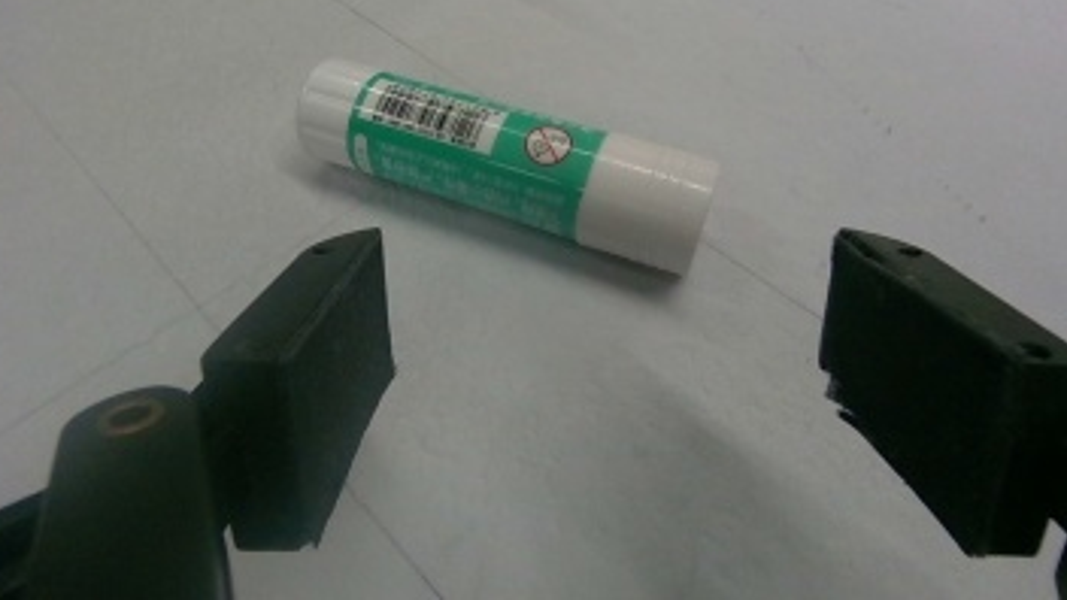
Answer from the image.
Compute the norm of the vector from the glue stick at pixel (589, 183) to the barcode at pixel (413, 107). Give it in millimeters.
44
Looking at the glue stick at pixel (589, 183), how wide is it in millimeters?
23
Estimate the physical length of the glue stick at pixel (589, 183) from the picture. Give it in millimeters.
96
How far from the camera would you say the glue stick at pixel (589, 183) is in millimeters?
139
